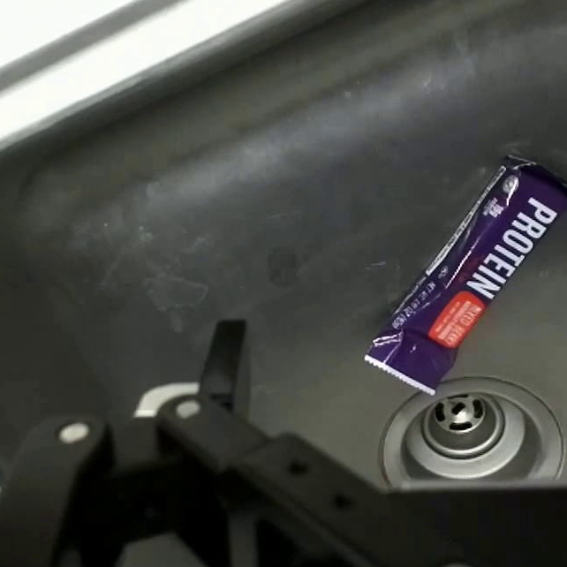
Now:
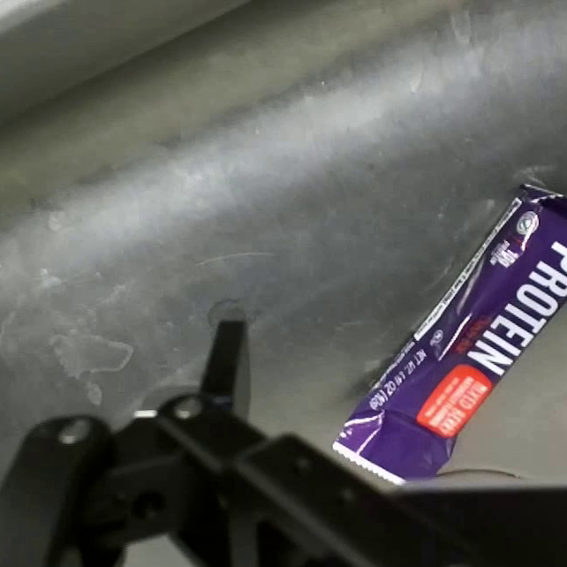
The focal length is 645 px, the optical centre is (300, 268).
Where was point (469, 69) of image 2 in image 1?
[466, 69]
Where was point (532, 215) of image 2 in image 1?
[514, 178]
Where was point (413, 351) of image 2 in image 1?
[425, 283]
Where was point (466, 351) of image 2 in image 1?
[465, 281]
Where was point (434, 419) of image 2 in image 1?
[441, 333]
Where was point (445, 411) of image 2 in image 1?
[450, 327]
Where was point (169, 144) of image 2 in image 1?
[240, 129]
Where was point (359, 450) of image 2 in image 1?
[385, 360]
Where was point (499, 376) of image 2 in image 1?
[490, 299]
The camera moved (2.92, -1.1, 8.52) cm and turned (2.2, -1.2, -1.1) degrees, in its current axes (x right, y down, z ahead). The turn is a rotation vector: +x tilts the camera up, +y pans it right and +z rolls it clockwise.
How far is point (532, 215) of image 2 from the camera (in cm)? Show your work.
In image 1: (514, 178)
Lens distortion: small
With the camera's turn undone = (514, 178) rotated by (-2.2, 1.2, 1.1) degrees = (530, 207)
Parallax in y = 207 - 215 = -8 px, too small to triangulate
Estimated depth ~ 24.0 cm
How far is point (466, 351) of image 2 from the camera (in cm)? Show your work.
In image 1: (465, 281)
Lens distortion: small
With the camera's turn undone = (465, 281) rotated by (-2.2, 1.2, 1.1) degrees = (479, 309)
Parallax in y = 309 - 351 = -42 px
Pixels from centre = 309 - 268 = 41 px
Depth = (focal length * move down - pixels from centre * move ahead) / parallax = (645 * (-1.1) - 41 * 8.52) / (-42) = (-709.5 - 349.32) / (-42) = -1058.82 / (-42) = 25.2 cm
